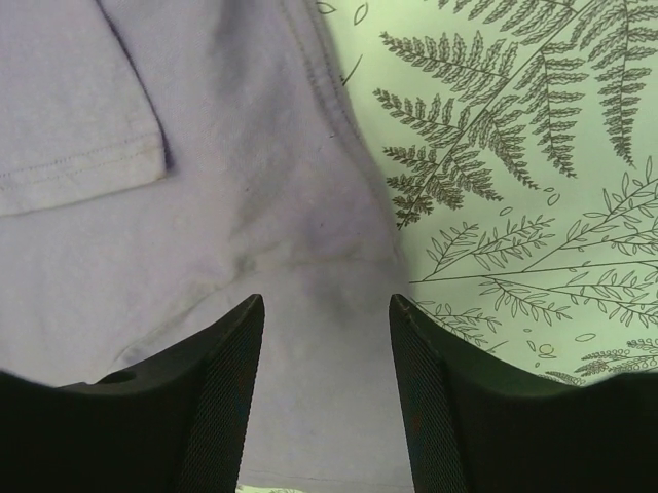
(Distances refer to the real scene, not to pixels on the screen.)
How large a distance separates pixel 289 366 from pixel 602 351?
14.8 cm

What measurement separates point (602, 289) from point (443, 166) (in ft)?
0.273

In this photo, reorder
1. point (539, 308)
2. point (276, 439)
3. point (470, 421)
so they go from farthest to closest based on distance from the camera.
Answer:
point (276, 439), point (539, 308), point (470, 421)

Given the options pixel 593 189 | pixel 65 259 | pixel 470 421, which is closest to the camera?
pixel 470 421

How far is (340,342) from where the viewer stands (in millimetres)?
200

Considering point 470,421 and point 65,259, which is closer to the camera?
point 470,421

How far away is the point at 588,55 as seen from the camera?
12.5 centimetres

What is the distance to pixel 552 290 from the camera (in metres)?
0.166

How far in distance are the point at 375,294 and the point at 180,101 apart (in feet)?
0.375

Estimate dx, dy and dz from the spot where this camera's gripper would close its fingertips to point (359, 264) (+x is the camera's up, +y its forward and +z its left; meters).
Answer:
(0.013, 0.028, -0.014)

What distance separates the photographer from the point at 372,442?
0.763ft

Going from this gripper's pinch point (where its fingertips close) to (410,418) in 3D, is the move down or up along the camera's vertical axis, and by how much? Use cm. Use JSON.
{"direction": "down", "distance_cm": 2.9}

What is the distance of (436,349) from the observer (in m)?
0.092

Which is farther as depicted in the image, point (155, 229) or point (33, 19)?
point (155, 229)

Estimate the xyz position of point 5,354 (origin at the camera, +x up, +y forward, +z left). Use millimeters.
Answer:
(-67, 257, 209)

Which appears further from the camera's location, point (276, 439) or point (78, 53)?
point (276, 439)

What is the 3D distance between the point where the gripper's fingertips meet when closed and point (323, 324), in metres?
0.051

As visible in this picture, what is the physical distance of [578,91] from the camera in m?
0.130

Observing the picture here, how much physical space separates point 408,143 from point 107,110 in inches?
4.75

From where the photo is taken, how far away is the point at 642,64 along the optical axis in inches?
4.87

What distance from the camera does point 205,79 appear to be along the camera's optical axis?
15.1 centimetres

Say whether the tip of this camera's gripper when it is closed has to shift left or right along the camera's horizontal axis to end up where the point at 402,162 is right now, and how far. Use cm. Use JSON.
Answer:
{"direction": "right", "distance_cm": 2.9}

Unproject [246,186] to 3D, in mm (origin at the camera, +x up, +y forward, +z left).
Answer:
(27, 169, 35)

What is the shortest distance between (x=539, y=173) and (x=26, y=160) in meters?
0.218

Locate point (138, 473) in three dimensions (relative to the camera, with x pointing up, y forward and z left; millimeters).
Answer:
(-34, 61, 29)

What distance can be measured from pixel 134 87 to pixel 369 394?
0.181m

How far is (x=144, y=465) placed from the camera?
6.2 cm
